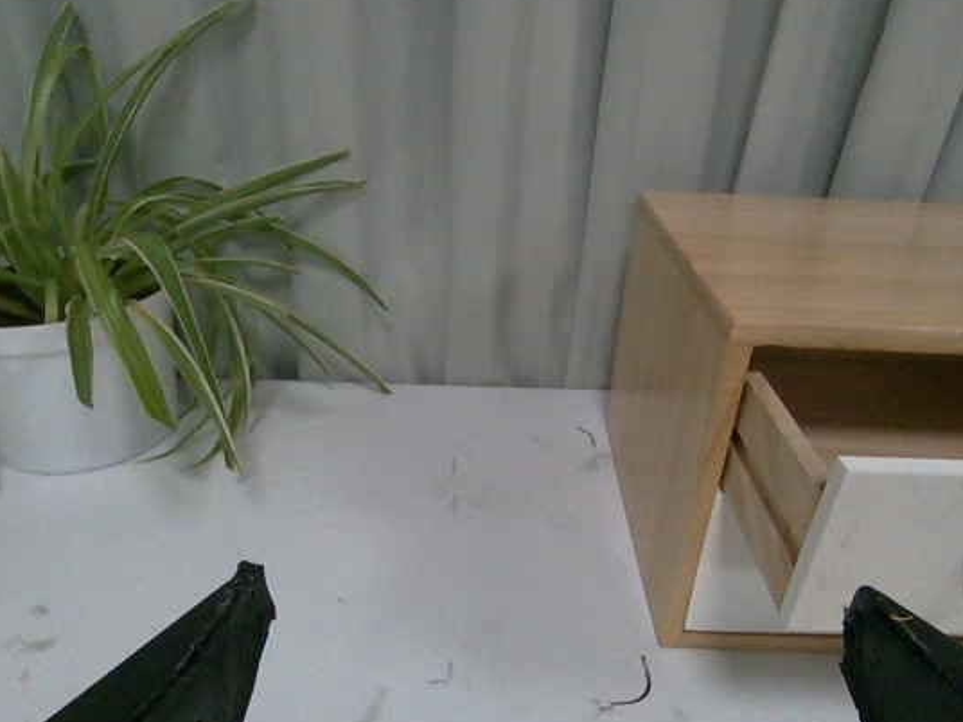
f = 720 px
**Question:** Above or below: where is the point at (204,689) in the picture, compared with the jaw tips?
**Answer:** below

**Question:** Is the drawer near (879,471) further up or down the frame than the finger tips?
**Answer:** up

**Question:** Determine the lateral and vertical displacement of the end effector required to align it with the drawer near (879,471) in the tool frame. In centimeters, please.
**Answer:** right 12.4 centimeters / down 6.2 centimeters

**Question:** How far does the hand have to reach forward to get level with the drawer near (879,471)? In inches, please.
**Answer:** 4.8 inches

